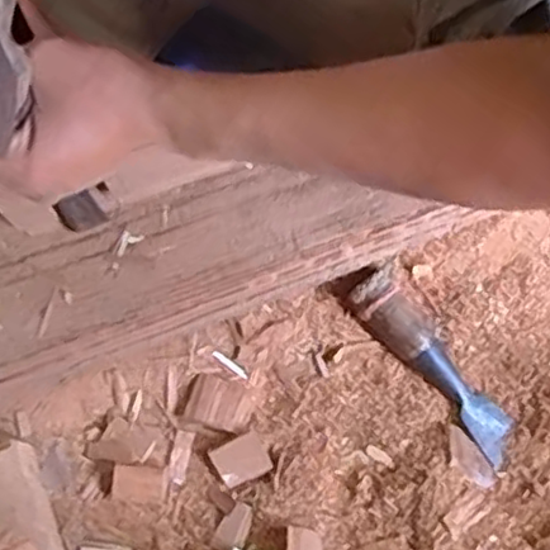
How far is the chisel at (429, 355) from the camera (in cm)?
72.9
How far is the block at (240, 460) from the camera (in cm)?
69.1
